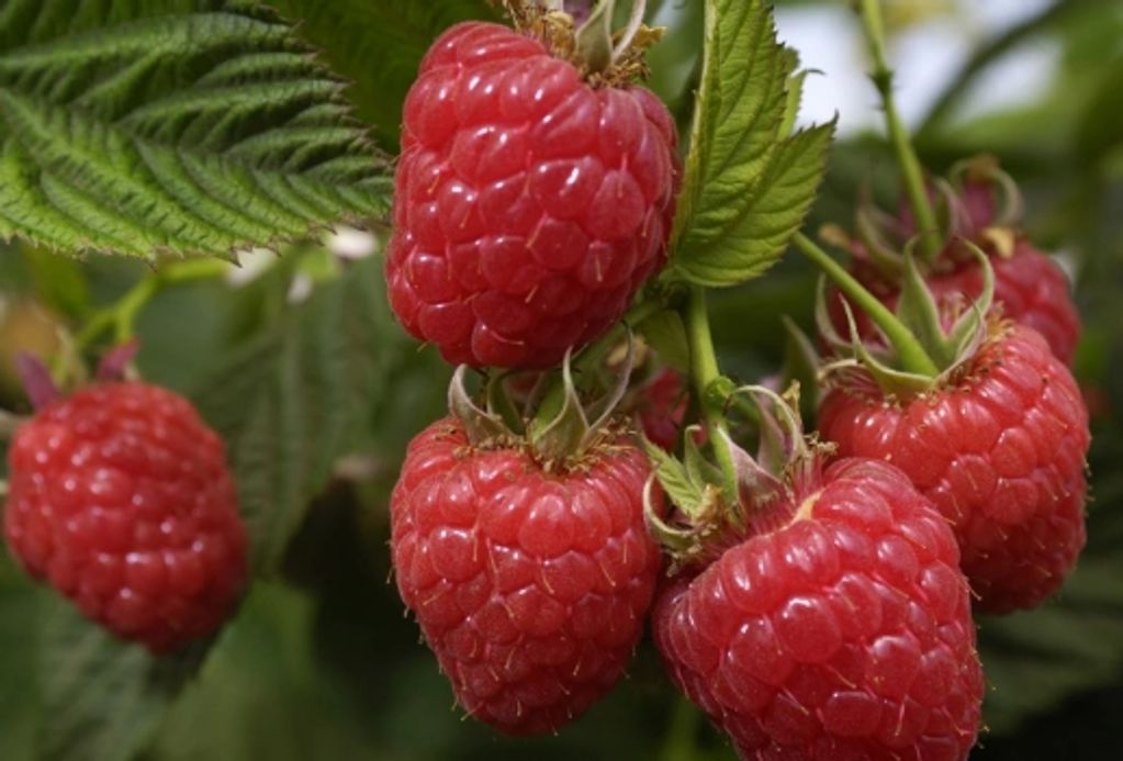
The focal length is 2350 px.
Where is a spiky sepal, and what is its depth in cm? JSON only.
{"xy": [754, 483], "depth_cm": 17.2}
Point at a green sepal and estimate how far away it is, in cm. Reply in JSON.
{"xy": [919, 326], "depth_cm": 18.8}
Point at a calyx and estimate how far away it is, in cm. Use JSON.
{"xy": [957, 219], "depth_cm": 20.8}
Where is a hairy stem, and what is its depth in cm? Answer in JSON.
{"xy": [703, 395], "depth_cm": 17.7}
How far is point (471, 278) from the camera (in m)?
0.169
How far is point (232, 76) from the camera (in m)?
0.191
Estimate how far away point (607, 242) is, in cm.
16.7
